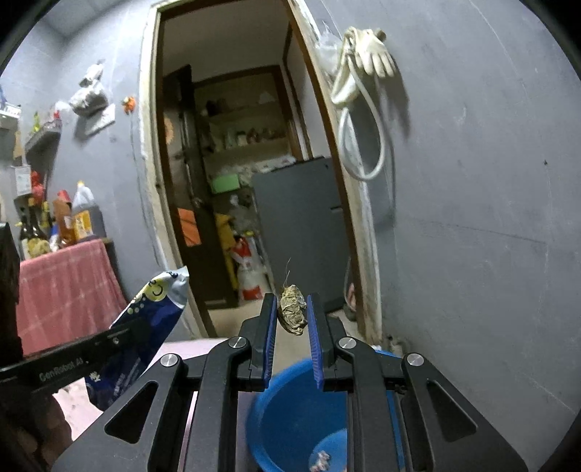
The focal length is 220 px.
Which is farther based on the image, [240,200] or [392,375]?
[240,200]

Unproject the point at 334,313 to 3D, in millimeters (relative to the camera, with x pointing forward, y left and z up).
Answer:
(1238, -270, -418)

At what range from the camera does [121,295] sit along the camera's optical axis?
634 mm

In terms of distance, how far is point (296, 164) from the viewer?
1.086 meters

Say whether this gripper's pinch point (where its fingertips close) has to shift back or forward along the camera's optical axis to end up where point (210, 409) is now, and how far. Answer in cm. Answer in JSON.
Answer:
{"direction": "back", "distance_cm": 8.6}

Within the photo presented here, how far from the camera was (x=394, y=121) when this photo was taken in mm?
584

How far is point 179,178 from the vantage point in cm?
145.1

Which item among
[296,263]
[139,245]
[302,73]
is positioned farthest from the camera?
[302,73]

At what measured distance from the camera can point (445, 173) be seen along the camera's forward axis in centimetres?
44.9

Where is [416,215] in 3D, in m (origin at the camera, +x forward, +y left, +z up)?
(0.626, -0.408, 0.084)

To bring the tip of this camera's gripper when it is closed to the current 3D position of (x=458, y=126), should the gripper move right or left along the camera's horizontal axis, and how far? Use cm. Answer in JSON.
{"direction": "right", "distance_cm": 39.0}

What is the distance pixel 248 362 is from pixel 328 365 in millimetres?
28

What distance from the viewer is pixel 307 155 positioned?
1.823 meters

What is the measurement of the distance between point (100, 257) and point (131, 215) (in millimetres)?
196

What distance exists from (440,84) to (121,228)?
109.2cm

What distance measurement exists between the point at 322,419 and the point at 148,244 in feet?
2.526

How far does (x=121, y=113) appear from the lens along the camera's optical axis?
588 mm

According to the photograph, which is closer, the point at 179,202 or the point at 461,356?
the point at 461,356

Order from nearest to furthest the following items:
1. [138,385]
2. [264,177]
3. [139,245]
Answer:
[138,385] < [139,245] < [264,177]

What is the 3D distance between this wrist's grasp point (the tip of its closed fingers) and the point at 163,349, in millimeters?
350

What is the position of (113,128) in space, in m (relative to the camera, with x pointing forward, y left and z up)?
(0.593, 0.690, 0.449)

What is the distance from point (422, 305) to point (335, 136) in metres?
0.694

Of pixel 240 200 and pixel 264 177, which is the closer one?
pixel 264 177

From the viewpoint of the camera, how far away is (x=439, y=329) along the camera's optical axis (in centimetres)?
57.3

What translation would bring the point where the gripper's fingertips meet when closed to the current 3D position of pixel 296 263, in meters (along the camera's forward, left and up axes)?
(1.027, -0.042, -0.074)

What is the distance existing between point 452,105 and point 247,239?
1.564 meters

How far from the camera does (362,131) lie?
69.6 cm
